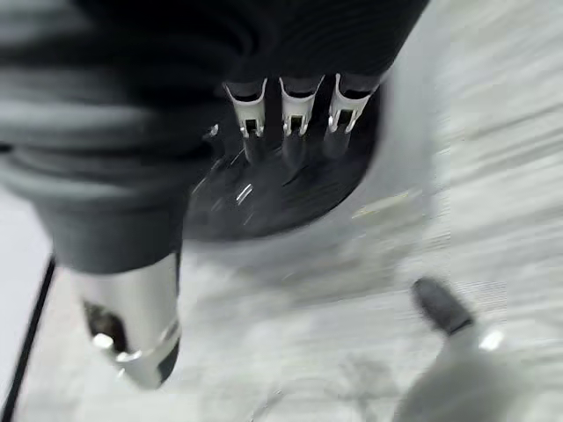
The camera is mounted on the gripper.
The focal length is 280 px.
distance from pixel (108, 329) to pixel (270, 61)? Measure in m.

~0.07 metres

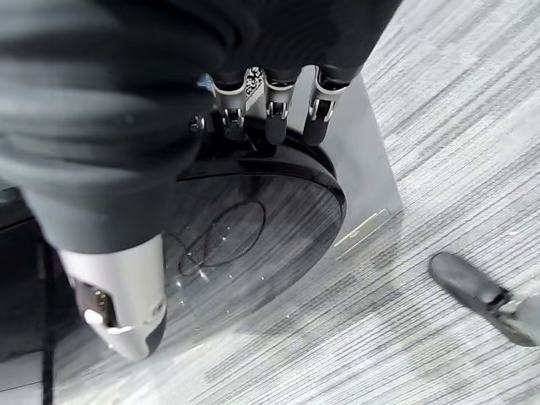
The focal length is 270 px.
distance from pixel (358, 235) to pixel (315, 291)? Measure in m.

~0.17 metres

